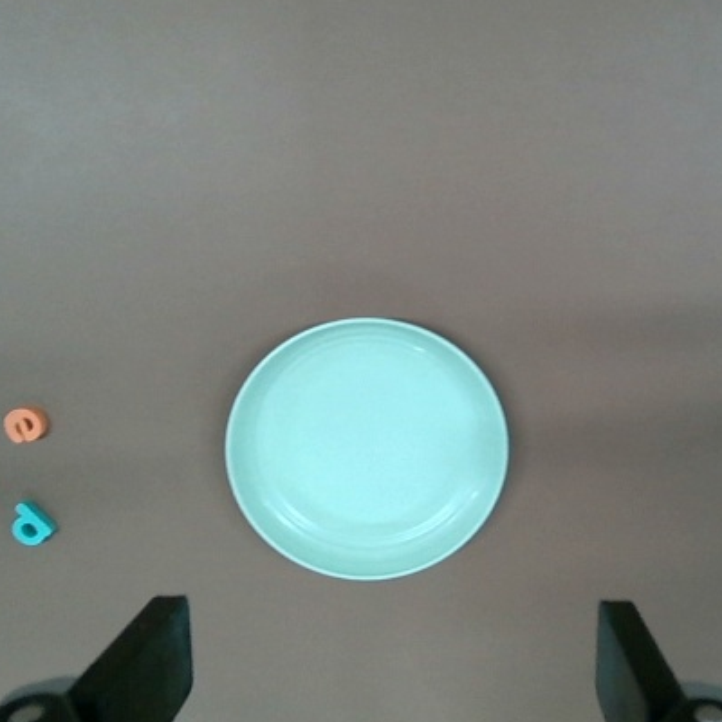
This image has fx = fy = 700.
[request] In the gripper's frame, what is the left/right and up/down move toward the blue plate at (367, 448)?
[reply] left by 4.5 centimeters, down by 4.5 centimeters
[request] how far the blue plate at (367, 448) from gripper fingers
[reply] 35.6 centimeters
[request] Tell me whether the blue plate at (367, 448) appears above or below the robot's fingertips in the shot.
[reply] above
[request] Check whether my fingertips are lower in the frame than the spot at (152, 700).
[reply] no
